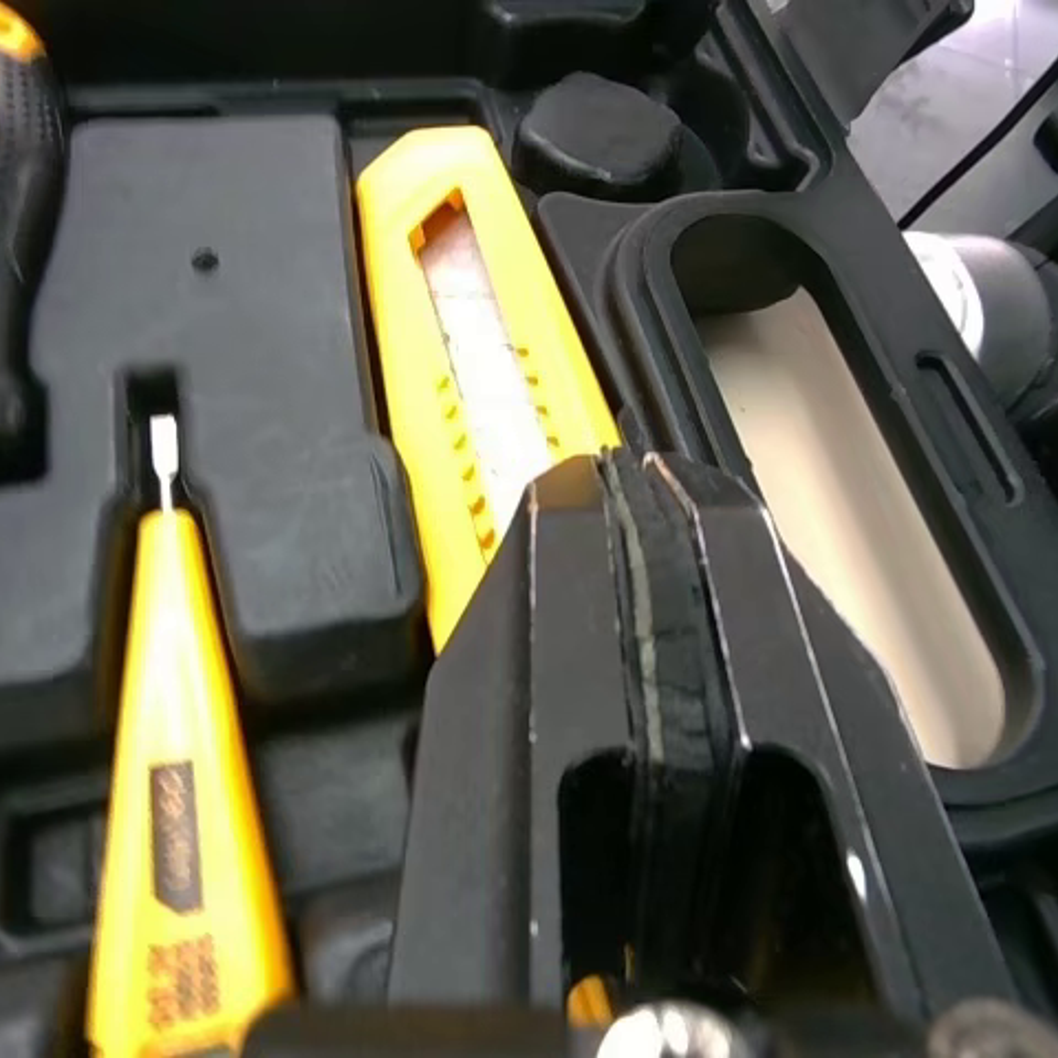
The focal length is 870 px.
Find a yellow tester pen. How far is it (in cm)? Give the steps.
Pixel: (497, 397)
Edge pixels: (386, 398), (587, 357)
Size in pixels = sqrt((587 - 386)^2 + (398 - 357)^2) = 205 px
Actual size: about 2.8 cm
Depth = focal length * actual size / size in pixels = 870 * 2.8 / 205 = 11.9 cm
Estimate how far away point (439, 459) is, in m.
0.112
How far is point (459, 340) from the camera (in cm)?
12.1
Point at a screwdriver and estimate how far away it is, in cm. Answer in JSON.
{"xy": [192, 964], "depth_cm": 8.0}
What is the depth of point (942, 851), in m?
0.054
